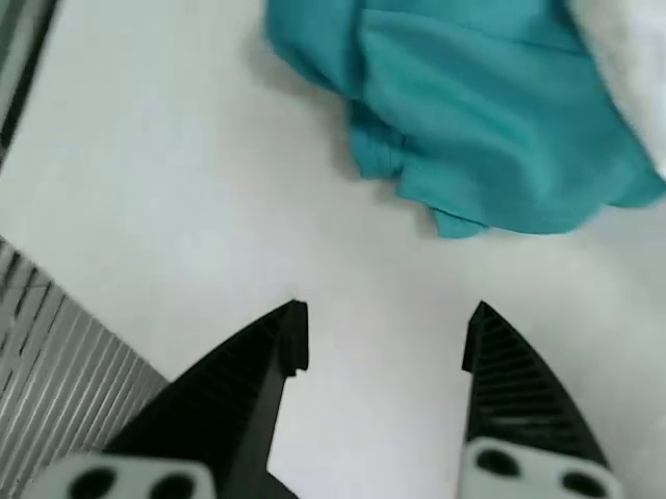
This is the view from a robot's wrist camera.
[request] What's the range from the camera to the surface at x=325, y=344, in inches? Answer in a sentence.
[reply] The surface at x=325, y=344 is at a depth of 9.0 inches.
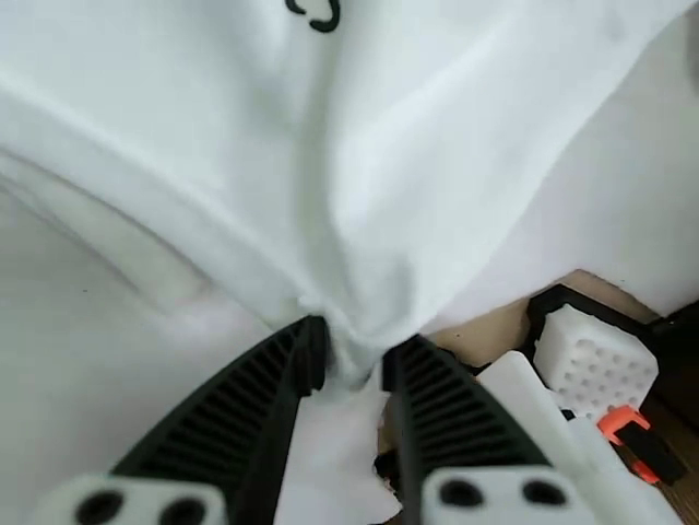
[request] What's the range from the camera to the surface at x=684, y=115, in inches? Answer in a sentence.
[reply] The surface at x=684, y=115 is at a depth of 6.2 inches.
